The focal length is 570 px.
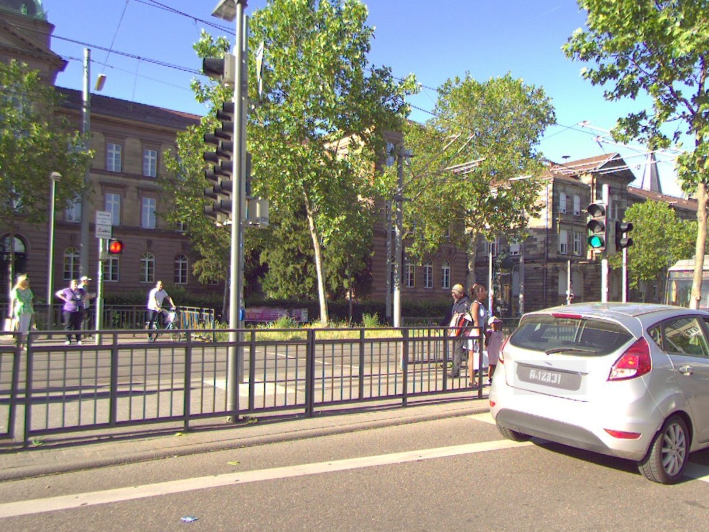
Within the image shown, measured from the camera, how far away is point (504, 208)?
4369 cm

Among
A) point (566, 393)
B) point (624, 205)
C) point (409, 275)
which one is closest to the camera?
point (566, 393)

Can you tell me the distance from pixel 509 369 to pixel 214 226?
5.25 meters

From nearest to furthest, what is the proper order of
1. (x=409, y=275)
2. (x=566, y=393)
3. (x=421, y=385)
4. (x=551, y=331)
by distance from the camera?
(x=566, y=393), (x=551, y=331), (x=421, y=385), (x=409, y=275)

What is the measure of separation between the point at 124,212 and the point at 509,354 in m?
50.5

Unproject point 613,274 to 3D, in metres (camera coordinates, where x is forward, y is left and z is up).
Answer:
(71.27, -31.79, -0.98)

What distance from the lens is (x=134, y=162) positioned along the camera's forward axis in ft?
168

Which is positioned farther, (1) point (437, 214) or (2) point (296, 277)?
(2) point (296, 277)

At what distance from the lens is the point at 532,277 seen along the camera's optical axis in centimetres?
6632

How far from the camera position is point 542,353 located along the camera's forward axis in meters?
4.76

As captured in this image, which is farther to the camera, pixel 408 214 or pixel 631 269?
pixel 631 269

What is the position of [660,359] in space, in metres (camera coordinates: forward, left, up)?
(4.85, -2.57, -0.76)

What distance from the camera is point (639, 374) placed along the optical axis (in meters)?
4.59

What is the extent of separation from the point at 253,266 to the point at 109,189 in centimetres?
1387

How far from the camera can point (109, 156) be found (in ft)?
165

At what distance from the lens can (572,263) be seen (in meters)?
67.3

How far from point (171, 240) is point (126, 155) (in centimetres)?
808

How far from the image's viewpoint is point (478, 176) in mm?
43085

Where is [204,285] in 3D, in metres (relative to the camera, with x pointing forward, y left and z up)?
(54.36, 14.28, -1.82)

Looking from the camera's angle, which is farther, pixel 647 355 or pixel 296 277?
pixel 296 277

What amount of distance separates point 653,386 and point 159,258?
169ft

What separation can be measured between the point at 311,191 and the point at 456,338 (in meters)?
12.7

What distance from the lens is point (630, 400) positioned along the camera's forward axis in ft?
14.8
